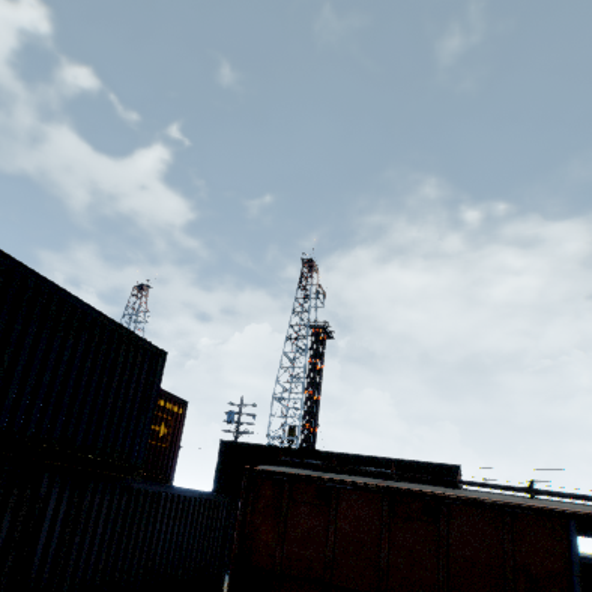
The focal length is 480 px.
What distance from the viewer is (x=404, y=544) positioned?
7605 mm

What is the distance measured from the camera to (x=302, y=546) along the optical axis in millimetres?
7963

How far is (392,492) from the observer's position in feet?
26.0

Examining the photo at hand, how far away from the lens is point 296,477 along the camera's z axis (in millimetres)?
8445

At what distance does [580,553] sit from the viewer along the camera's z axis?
37891mm

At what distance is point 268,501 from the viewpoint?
844 cm

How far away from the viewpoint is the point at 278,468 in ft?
30.8
